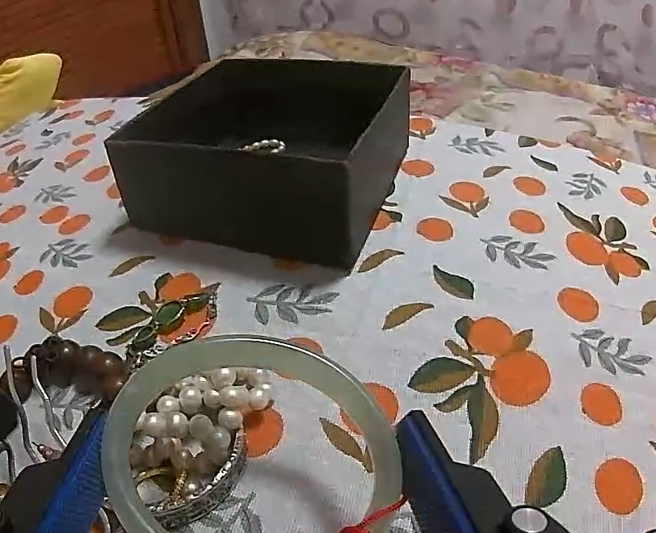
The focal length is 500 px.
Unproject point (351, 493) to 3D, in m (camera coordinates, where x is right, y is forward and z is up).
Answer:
(0.009, 0.147, -0.072)

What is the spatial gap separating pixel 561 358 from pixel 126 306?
7.57 inches

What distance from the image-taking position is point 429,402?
0.566 ft

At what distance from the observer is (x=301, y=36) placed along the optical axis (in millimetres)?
1357

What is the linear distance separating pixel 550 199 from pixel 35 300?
0.289 m

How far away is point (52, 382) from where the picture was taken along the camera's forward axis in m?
0.181

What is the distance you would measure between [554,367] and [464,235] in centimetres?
8.7

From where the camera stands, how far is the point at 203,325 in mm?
205

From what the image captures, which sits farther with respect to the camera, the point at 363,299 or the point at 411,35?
the point at 411,35

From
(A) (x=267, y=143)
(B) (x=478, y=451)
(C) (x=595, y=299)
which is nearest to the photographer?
(B) (x=478, y=451)

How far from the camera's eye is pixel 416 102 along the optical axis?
1.082 meters

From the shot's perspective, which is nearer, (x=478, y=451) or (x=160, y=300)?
(x=478, y=451)

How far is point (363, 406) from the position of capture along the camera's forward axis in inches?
4.89

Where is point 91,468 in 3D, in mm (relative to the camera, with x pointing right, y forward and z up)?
(-48, 89, -42)

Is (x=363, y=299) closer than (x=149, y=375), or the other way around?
(x=149, y=375)

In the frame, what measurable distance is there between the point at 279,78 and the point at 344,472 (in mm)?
245

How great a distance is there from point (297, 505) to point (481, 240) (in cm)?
15.7

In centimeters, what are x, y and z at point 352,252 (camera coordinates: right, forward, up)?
(1.1, 22.1, 0.6)

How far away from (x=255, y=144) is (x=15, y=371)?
0.210 meters

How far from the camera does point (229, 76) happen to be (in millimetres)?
313

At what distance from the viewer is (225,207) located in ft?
0.743

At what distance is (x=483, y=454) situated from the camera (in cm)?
15.6

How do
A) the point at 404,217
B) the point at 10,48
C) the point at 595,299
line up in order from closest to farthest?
the point at 595,299, the point at 404,217, the point at 10,48
